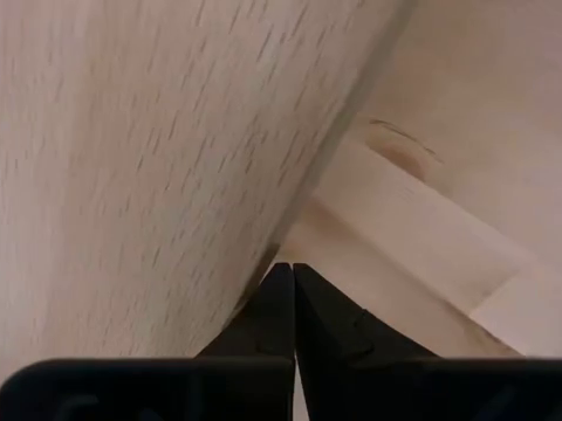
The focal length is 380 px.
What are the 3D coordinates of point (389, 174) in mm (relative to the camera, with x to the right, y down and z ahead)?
(55, -18, 198)

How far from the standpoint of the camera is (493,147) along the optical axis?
17.5 centimetres

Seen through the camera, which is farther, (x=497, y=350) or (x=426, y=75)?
(x=497, y=350)

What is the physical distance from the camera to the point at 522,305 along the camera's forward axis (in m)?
0.19

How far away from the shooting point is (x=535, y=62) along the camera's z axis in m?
0.16

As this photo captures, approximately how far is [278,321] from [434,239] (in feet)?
0.49

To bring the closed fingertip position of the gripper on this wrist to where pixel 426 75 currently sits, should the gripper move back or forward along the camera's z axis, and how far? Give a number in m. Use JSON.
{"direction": "forward", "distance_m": 0.068}

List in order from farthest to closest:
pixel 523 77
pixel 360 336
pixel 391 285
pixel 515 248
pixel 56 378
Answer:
pixel 391 285 > pixel 515 248 > pixel 523 77 > pixel 360 336 > pixel 56 378

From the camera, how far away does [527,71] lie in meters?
0.16

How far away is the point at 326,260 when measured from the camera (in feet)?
0.75

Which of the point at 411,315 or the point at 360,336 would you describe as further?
the point at 411,315

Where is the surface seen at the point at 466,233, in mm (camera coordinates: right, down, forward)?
(91, 11, 191)

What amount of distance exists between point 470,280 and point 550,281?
3.3 centimetres

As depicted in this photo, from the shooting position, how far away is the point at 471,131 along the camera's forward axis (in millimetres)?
177

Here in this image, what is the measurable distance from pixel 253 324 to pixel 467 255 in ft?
0.52

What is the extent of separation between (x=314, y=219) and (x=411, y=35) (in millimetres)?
106

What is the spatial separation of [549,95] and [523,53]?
20 mm

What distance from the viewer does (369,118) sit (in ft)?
0.64

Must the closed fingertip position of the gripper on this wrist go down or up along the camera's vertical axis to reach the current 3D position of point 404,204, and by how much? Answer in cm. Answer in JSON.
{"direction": "up", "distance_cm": 2.2}

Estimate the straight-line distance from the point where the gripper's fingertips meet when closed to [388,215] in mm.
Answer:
110

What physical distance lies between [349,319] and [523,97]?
0.15m

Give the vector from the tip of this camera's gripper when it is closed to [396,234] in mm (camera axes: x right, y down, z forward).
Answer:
(57, -6, 97)

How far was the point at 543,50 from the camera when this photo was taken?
15.7 cm

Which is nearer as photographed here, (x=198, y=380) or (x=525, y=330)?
(x=198, y=380)

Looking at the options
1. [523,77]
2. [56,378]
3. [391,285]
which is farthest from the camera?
[391,285]

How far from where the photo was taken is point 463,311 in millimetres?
204

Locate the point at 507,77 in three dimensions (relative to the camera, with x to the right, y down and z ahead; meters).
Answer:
(0.096, -0.056, 0.165)
